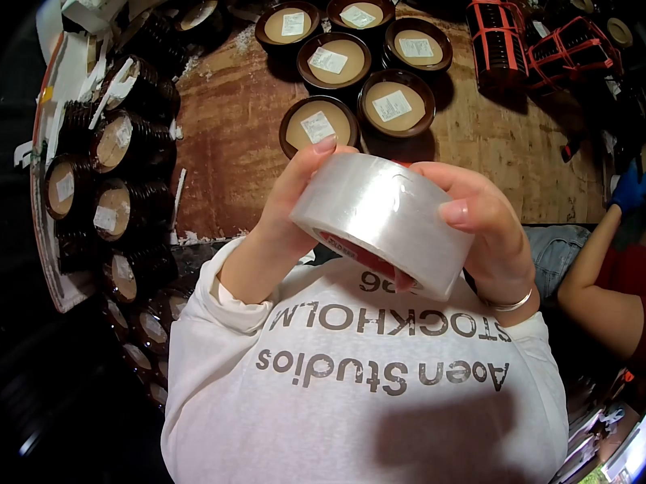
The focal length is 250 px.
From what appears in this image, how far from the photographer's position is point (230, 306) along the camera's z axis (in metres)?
0.236

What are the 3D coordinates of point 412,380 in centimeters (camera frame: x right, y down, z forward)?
(6.4, 10.1, 15.2)

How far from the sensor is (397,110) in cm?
43.0

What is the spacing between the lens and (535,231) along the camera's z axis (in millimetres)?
466

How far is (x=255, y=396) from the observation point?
0.506ft

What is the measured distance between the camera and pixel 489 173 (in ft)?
1.682

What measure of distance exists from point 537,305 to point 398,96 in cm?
44.1

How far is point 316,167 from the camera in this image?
150 mm

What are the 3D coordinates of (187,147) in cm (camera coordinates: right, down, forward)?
(-38.1, -26.4, 58.1)

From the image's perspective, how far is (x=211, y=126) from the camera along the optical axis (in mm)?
564

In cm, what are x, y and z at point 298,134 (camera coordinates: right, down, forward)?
(-5.0, -21.2, 45.5)

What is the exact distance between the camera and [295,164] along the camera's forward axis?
15.3cm

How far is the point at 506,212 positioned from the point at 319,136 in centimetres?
42.1

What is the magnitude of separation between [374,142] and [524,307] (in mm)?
463

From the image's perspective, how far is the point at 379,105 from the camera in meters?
0.429
